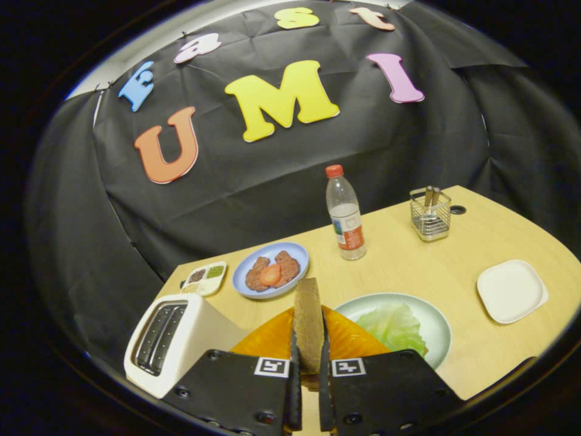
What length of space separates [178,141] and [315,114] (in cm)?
54.4

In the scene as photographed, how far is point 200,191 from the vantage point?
0.694 metres

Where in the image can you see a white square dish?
[511, 290]

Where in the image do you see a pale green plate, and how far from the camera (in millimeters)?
[439,327], 160 millimeters

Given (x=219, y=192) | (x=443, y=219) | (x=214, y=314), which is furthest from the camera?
(x=219, y=192)

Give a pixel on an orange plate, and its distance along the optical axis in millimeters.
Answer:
(265, 340), 86 millimeters

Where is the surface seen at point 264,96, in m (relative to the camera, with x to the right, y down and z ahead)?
(-0.112, -0.503, 0.570)

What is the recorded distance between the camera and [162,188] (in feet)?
2.225

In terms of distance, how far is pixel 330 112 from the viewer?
59.2 centimetres

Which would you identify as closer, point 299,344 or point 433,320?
point 299,344

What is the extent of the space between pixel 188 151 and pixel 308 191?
509 mm

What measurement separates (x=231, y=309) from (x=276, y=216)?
17.31 inches

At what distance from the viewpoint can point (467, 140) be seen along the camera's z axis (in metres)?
0.541

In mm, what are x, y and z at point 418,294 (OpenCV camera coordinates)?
(213, 151, 253)

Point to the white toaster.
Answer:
(166, 339)

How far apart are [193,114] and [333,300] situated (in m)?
0.841

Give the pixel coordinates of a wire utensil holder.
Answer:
[431,214]

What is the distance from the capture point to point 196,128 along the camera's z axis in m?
0.612

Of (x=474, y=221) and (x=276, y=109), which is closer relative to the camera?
(x=474, y=221)

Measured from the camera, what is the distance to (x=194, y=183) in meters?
0.683

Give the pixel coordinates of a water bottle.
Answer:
[345,215]

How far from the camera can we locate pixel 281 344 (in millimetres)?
82

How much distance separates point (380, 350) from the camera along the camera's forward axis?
6.7cm
